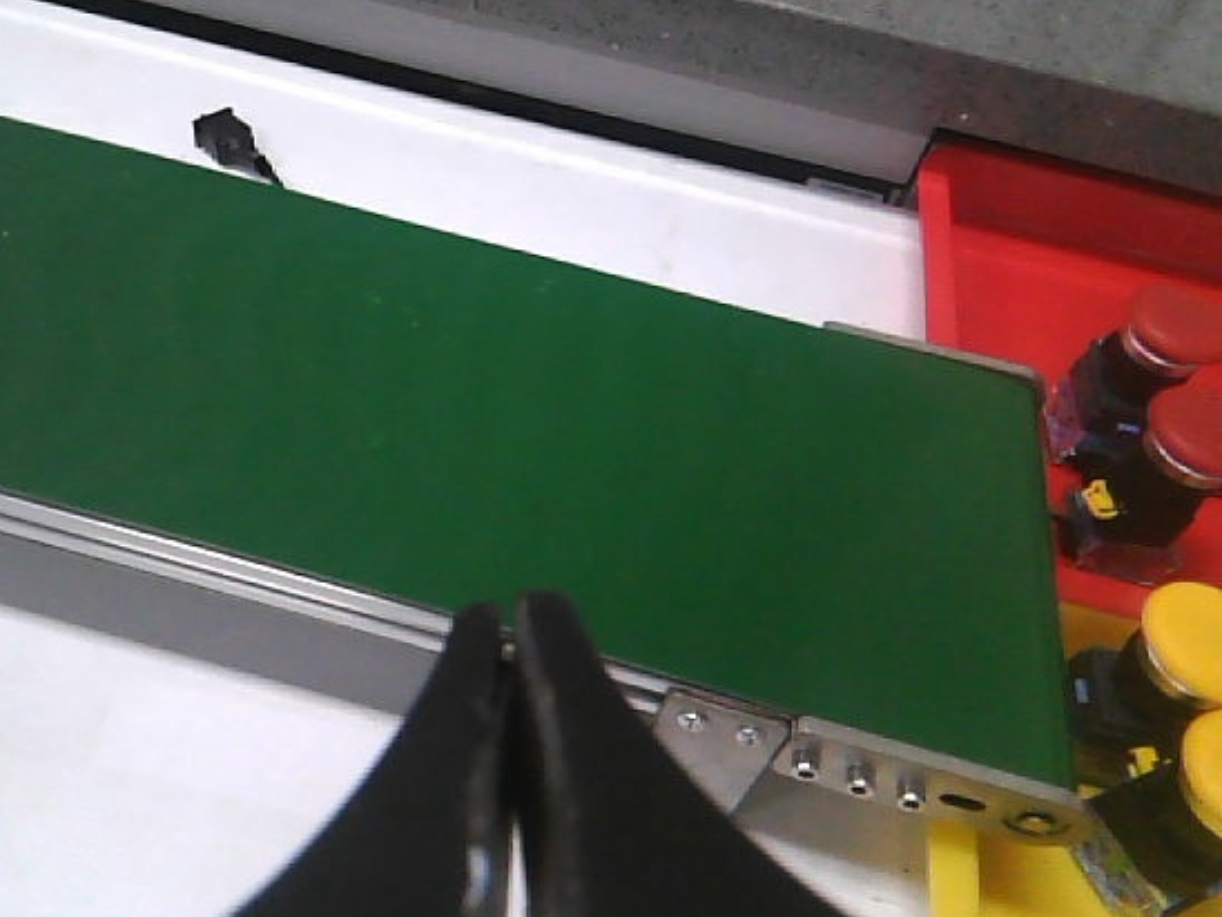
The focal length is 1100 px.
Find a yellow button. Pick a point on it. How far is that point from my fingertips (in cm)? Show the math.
Where the fingertips would meet: at (530, 686), depth ≈ 11.7 cm
Yellow button: at (1185, 610), depth ≈ 31.9 cm
Forward = object depth - fingertip depth = 31.9 - 11.7 = 20.2 cm
Right of the fingertips ≈ 19.3 cm
Down from the fingertips ≈ 3.3 cm
Distance = √(forward² + right² + down²) = √(20.2² + 19.3² + 3.3²) = 28.1 cm
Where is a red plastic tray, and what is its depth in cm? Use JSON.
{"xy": [1040, 248], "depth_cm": 53.3}
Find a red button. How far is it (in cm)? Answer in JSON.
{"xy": [1174, 320], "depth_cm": 39.8}
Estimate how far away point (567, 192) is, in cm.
52.6
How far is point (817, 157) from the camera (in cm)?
54.4
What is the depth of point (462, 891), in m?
0.07
